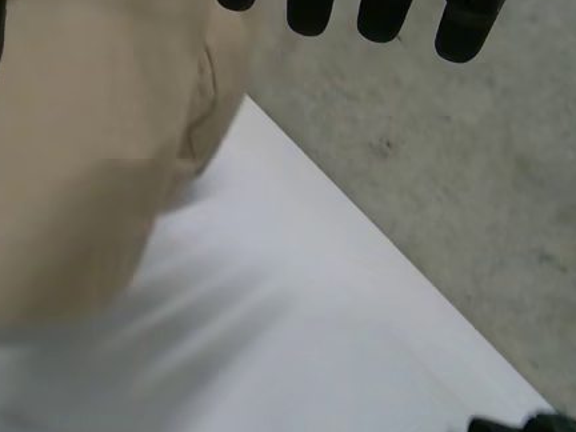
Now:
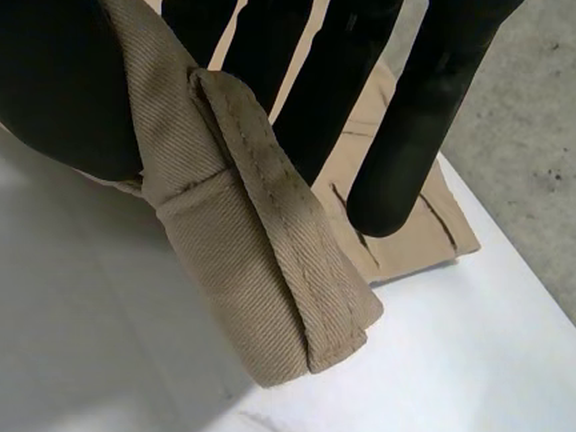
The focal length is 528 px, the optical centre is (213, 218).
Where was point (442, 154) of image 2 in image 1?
[290, 138]
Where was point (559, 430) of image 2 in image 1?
[370, 372]
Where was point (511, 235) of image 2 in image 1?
[360, 203]
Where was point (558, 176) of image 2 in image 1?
[388, 143]
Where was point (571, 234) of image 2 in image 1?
[408, 194]
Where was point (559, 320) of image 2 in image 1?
[406, 274]
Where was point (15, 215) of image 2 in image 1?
out of view
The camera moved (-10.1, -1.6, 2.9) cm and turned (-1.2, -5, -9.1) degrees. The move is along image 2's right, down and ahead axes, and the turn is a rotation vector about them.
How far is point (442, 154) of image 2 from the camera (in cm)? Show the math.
In image 1: (290, 138)
Lens distortion: small
With the camera's turn undone = (290, 138) rotated by (1.2, 5, 9.1) degrees = (351, 142)
Disparity in x = 351 − 442 = -91 px
Pixels from centre = 351 − 213 = 138 px
Depth = (focal length × move right − pixels from centre × move ahead) / disparity = (528 × (-10.1) − 138 × 2.9) / (-91) = (-5332.8 − 400.2) / (-91) = -5733 / (-91) = 63.0 cm
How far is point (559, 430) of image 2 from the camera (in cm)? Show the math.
In image 1: (370, 372)
Lens distortion: small
With the camera's turn undone = (370, 372) rotated by (1.2, 5, 9.1) degrees = (394, 391)
Disparity in x = 394 − 559 = -165 px
Pixels from centre = 394 − 213 = 181 px
Depth = (focal length × move right − pixels from centre × move ahead) / disparity = (528 × (-10.1) − 181 × 2.9) / (-165) = (-5332.8 − 524.9) / (-165) = -5857.7 / (-165) = 35.5 cm
